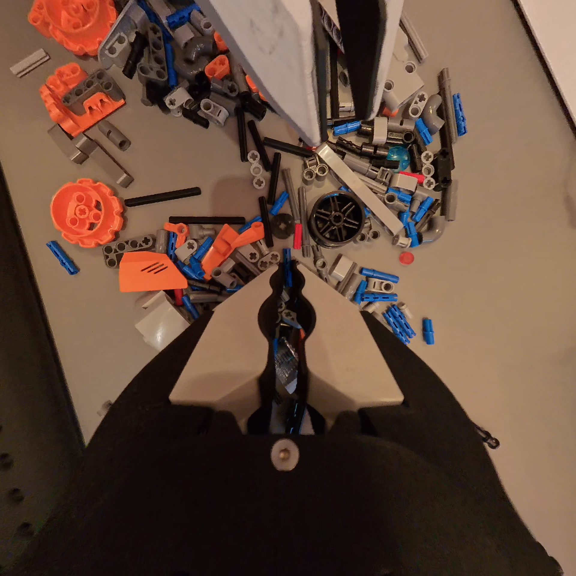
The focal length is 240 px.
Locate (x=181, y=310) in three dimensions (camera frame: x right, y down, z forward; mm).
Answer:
(-66, 14, 151)

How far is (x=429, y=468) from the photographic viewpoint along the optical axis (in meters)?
0.05

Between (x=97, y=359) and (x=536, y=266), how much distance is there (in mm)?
290

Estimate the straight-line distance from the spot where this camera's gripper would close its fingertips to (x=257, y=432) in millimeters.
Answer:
112

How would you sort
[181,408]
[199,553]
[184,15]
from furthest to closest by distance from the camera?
[184,15], [181,408], [199,553]

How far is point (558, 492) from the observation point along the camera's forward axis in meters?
0.16

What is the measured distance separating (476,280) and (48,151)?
283 mm

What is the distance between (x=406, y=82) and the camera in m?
0.14

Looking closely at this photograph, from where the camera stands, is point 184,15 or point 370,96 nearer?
point 370,96

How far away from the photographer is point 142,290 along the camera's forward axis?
141 mm

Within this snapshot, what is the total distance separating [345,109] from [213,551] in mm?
191

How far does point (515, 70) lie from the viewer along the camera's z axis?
0.15 meters

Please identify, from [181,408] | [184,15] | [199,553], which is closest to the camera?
[199,553]

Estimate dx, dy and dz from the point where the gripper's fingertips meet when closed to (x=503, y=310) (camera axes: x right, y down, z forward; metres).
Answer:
(0.139, 0.030, 0.004)

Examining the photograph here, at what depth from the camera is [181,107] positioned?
0.479 feet

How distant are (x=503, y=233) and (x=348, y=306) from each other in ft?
0.44

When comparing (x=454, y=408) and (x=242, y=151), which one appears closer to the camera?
(x=454, y=408)

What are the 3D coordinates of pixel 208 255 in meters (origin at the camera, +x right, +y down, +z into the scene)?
(-0.049, -0.020, 0.149)

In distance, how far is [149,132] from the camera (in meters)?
0.15

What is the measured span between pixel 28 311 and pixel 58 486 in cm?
10.7

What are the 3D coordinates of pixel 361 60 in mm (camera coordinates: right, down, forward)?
(19, -58, 62)

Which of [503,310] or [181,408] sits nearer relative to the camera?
[181,408]

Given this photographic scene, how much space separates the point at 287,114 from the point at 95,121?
0.15 metres

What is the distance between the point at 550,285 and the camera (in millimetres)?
155

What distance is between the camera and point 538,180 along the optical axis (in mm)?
152

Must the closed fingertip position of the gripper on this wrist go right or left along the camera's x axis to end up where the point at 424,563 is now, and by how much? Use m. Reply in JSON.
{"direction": "right", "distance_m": 0.021}

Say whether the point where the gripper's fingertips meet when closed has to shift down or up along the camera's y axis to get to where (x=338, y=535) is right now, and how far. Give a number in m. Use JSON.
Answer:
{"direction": "down", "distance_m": 0.056}
